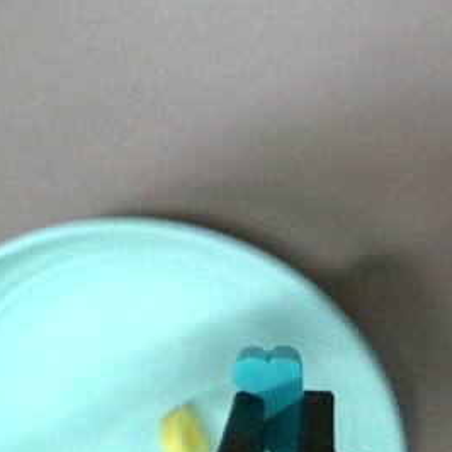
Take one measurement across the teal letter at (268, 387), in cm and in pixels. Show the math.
Actual size ~ 2.4 cm
Endpoints: (268, 349), (268, 451)
Apparent size = 451 - 349 = 102 px
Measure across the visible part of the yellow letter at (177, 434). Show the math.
Actual size ~ 1.6 cm
Endpoints: (160, 441), (201, 427)
Apparent size = sqrt((201 - 160)**2 + (441 - 427)**2) = 43 px
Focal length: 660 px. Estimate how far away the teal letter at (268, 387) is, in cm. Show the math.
Depth = focal length * actual size / apparent size = 660 * 2.4 / 102 = 15.5 cm
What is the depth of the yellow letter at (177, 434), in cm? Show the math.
Depth = focal length * actual size / apparent size = 660 * 1.6 / 43 = 24.6 cm
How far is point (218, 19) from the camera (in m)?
0.237
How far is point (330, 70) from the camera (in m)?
0.240
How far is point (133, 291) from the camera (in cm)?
24.9
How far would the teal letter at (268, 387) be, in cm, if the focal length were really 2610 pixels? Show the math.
Depth = focal length * actual size / apparent size = 2610 * 2.4 / 102 = 61.4 cm
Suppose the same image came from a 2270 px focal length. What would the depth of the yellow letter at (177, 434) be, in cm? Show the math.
Depth = focal length * actual size / apparent size = 2270 * 1.6 / 43 = 84.5 cm
